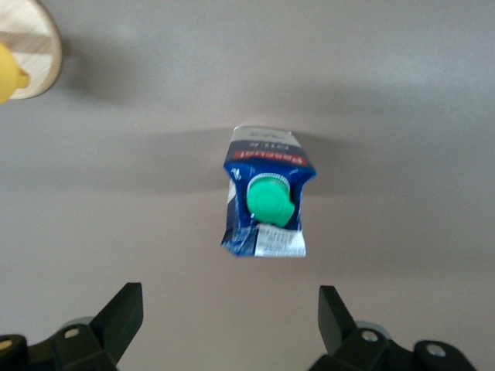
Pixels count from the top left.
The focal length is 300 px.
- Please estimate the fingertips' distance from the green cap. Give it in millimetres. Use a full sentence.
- From the end effector fingertips to the green cap it is 75 mm.
